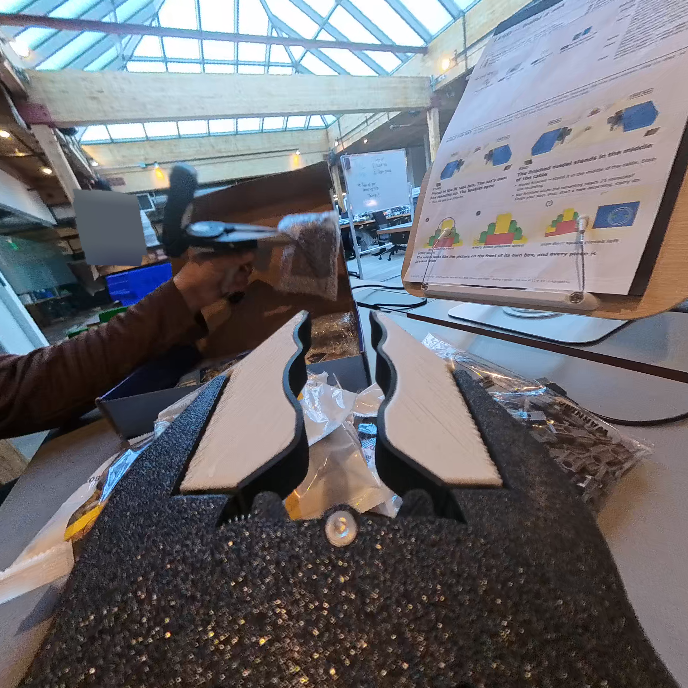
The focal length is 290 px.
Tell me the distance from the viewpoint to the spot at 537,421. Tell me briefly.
I'd estimate 214 mm.
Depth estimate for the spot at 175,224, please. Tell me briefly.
It's about 400 mm away.
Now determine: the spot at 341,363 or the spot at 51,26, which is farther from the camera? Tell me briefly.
My answer is the spot at 51,26.
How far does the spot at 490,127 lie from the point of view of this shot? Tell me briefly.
About 409 mm.
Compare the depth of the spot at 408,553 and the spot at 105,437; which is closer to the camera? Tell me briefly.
That's the spot at 408,553.
